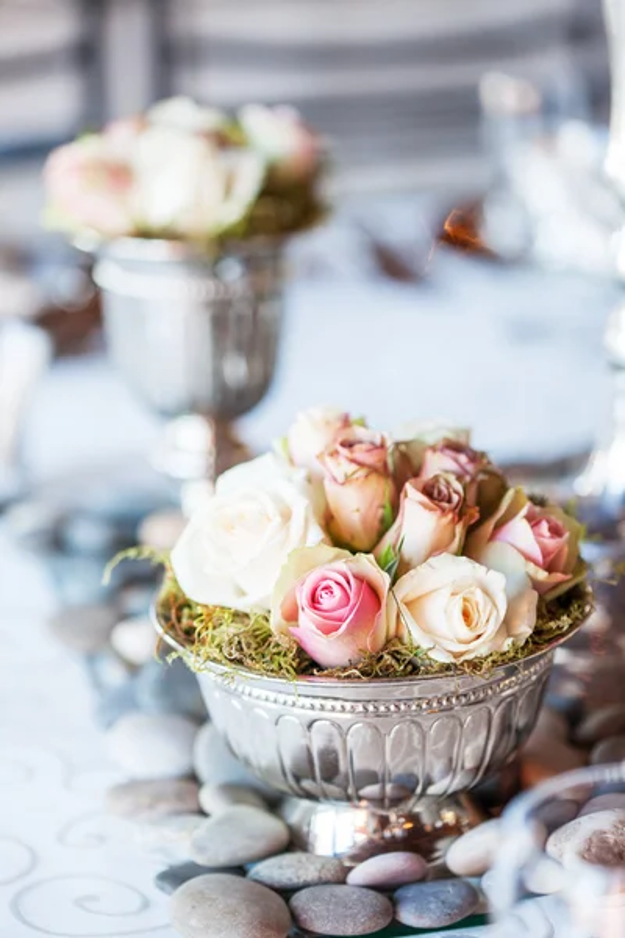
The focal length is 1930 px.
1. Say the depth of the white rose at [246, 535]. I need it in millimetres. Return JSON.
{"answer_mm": 746}
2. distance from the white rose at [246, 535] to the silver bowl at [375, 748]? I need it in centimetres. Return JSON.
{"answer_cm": 9.8}
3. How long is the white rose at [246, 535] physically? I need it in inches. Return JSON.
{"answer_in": 2.5}
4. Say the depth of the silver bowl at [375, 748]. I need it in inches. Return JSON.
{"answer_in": 29.7}
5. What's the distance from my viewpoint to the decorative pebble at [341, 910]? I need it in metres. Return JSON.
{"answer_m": 0.742}
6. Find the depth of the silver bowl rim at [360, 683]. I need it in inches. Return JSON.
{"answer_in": 28.5}
